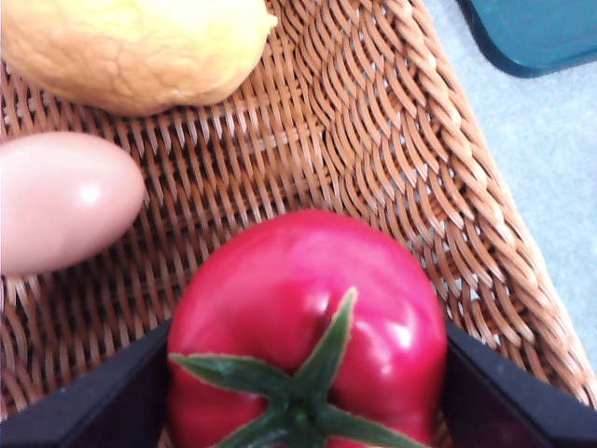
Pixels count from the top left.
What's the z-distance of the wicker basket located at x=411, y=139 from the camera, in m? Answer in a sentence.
The wicker basket located at x=411, y=139 has a depth from the camera of 0.148 m.

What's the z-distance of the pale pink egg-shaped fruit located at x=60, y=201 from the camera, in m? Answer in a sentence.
The pale pink egg-shaped fruit located at x=60, y=201 has a depth from the camera of 0.131 m.

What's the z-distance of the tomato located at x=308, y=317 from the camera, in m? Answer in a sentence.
The tomato located at x=308, y=317 has a depth from the camera of 0.087 m.

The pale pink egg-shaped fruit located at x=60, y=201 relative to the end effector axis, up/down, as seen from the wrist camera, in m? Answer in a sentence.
According to the wrist camera, the pale pink egg-shaped fruit located at x=60, y=201 sits relative to the claw's center line at 0.032 m up.

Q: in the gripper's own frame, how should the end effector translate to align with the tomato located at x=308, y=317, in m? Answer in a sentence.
The lateral and vertical move bringing the gripper in line with the tomato located at x=308, y=317 is 0.000 m left and 0.023 m up.

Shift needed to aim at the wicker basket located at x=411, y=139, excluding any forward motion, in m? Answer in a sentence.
Aiming the tool tip at the wicker basket located at x=411, y=139 without moving forward requires 0.036 m right and 0.047 m up.

